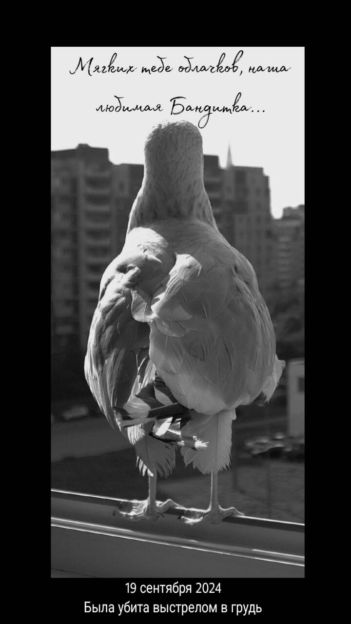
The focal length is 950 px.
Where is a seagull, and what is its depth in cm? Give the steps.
Pixel: (178, 327)
Endpoints: (175, 124), (184, 520)
Span in the image = sqrt((184 - 175)^2 + (520 - 124)^2) = 396 px
Physical span: about 42.0 cm
Depth = focal length * physical span / span in the image = 950 * 42.0 / 396 = 100.8 cm
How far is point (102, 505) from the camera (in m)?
1.07
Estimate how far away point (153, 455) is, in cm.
101.8
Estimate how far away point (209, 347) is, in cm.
96.8
